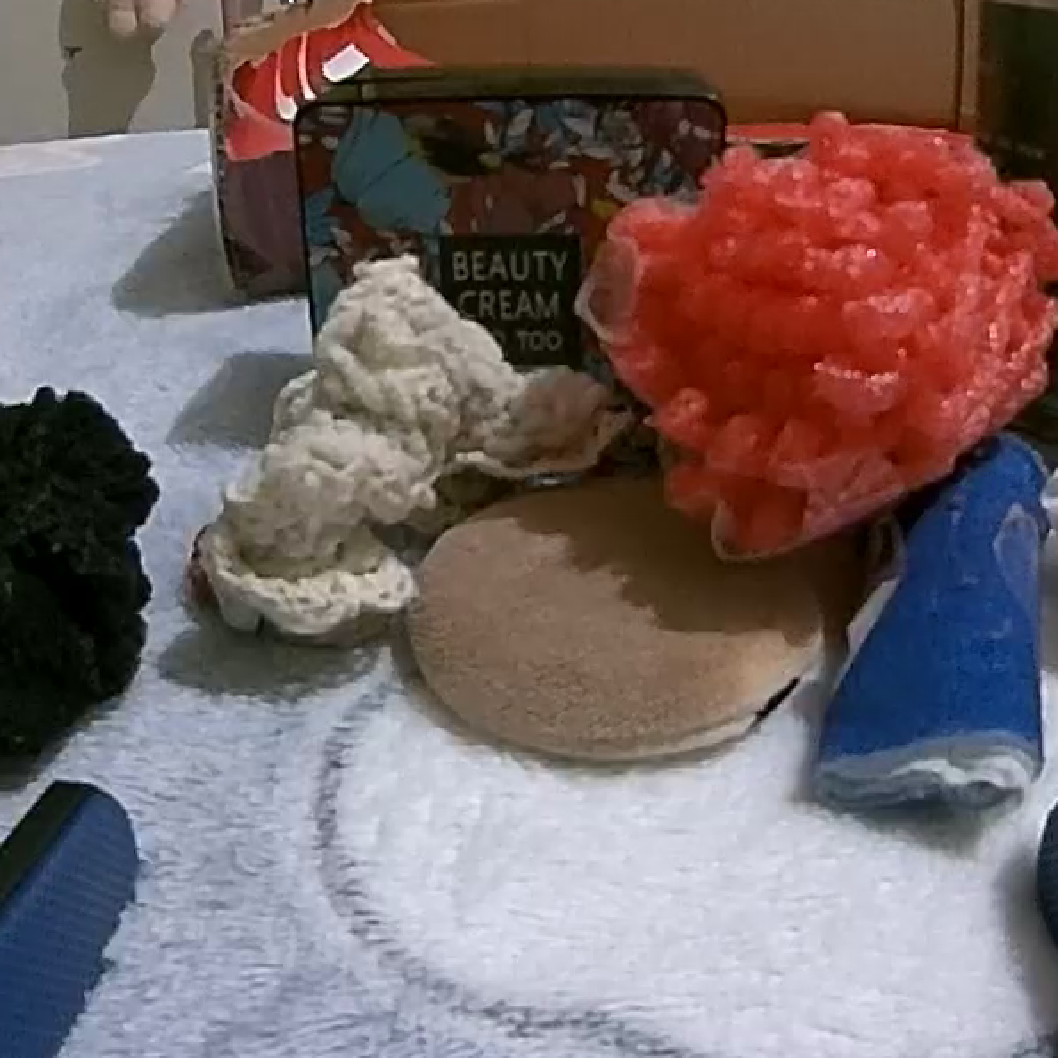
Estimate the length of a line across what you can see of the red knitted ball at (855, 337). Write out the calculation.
Actual size ≈ 4.3 cm
Edge pixels: (766, 159), (928, 484)
Size in pixels = sqrt((928 - 766)^2 + (484 - 159)^2) = 363 px
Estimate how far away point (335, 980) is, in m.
0.096
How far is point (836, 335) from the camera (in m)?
0.115
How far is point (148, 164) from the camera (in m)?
0.421
